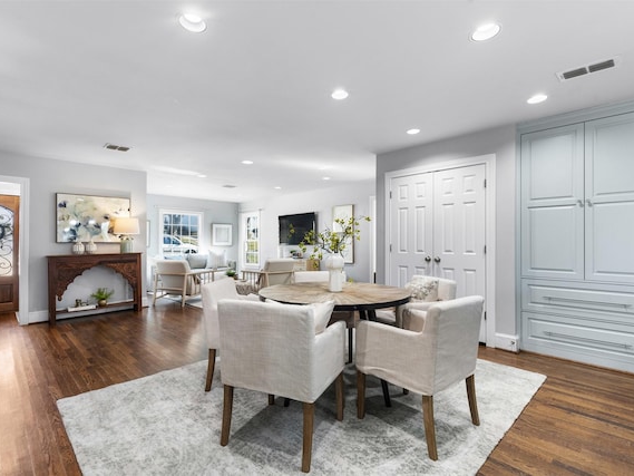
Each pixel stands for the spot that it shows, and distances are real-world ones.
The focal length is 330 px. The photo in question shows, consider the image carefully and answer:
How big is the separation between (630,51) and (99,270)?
6.31m

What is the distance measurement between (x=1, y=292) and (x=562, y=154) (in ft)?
25.4

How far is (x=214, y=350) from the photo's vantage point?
8.17 feet

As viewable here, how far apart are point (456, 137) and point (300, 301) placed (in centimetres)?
278

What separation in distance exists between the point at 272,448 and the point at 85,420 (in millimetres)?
1231

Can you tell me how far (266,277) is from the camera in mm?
5802

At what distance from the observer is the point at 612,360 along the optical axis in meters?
3.00

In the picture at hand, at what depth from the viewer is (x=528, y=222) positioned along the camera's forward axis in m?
3.37

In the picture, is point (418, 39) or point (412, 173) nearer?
point (418, 39)

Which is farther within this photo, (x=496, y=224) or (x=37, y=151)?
(x=37, y=151)

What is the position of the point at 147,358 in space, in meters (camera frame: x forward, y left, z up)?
(3.12, 1.63, -1.16)

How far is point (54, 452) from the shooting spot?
68.2 inches

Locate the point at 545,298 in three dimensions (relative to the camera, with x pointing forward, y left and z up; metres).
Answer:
(3.30, -2.23, -0.59)

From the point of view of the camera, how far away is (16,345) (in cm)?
351

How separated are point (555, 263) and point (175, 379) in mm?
3600

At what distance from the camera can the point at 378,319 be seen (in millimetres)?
2863

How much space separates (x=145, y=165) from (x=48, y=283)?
2125mm

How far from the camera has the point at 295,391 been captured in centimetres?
166

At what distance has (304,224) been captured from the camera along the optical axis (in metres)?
7.74

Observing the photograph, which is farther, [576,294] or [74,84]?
[576,294]

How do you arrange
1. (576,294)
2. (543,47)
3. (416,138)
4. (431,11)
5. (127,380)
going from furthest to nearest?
(416,138)
(576,294)
(127,380)
(543,47)
(431,11)

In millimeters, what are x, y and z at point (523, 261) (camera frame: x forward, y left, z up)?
(3408, -2082, -236)

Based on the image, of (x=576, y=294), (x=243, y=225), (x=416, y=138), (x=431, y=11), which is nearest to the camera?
(x=431, y=11)
